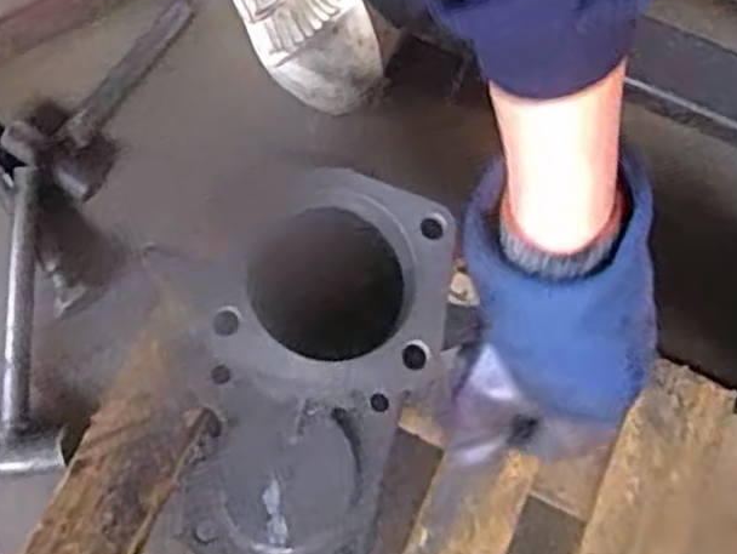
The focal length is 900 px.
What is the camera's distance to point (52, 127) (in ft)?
2.152

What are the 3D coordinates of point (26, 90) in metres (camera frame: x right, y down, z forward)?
(-0.266, -0.145, 0.676)

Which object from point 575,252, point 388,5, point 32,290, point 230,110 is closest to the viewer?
point 575,252

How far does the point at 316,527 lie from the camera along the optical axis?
19.20 inches

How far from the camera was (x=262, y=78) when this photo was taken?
0.692 meters

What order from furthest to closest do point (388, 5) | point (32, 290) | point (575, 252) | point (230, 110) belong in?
point (230, 110)
point (32, 290)
point (388, 5)
point (575, 252)

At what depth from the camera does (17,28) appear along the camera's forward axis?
2.121 feet

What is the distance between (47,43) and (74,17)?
2.8 cm

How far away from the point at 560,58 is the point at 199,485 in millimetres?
301

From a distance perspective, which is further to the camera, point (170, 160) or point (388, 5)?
point (170, 160)

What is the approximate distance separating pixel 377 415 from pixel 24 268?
0.277m

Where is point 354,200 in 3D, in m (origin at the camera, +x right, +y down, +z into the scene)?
(-0.007, -0.036, 0.414)

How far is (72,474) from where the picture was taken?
0.495 m

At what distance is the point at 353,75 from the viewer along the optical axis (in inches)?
26.13

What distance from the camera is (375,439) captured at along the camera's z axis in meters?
0.504

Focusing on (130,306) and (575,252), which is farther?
(130,306)

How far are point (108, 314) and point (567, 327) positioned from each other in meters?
0.400

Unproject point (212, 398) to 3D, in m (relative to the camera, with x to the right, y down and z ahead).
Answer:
(-0.085, 0.063, 0.502)

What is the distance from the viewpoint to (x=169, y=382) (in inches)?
19.99

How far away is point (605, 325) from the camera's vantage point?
36.8cm

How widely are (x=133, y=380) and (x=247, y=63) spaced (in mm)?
290

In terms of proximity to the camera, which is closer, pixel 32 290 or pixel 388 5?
pixel 388 5

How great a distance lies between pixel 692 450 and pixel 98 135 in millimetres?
449
